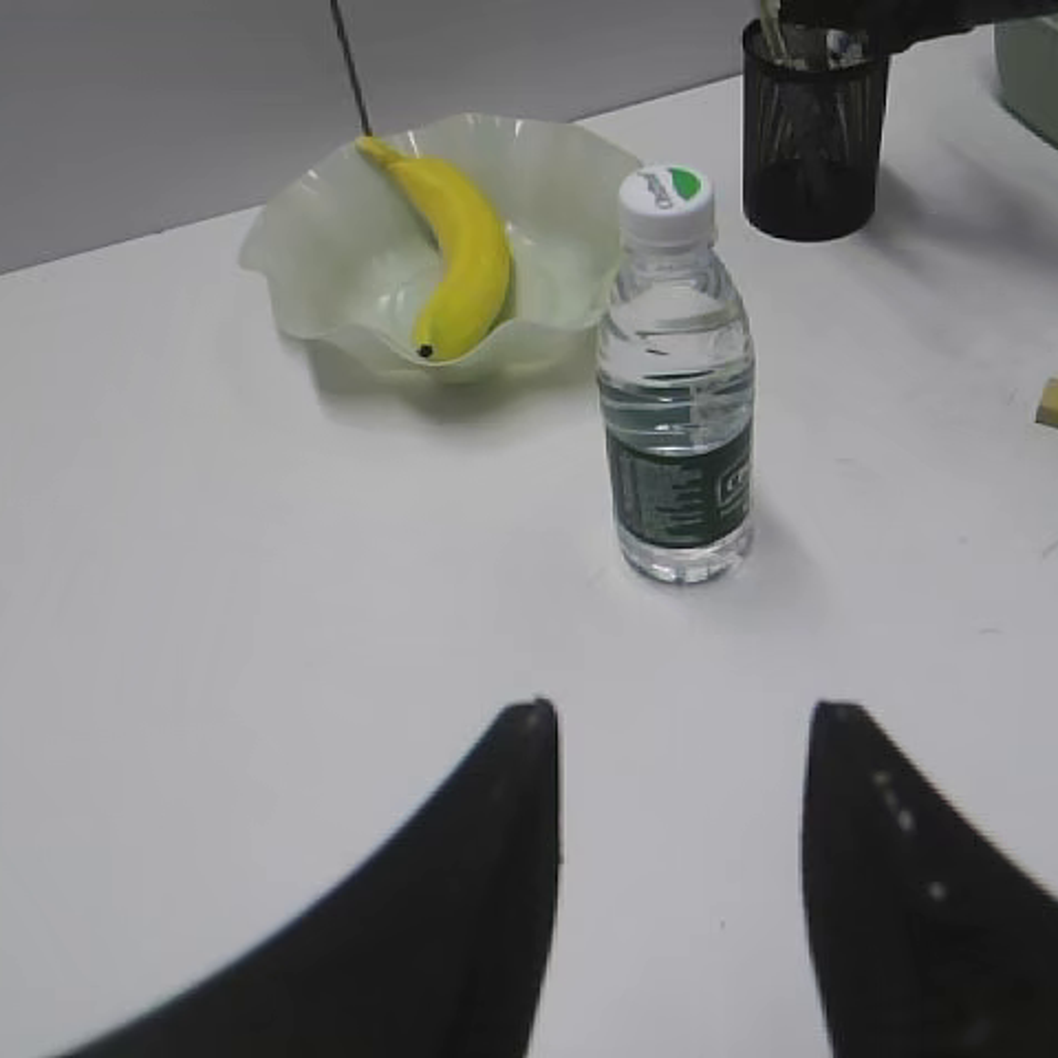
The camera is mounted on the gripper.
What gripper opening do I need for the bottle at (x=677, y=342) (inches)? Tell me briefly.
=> About 2.2 inches across.
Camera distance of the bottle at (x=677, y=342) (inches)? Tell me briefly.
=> I'd estimate 14.5 inches.
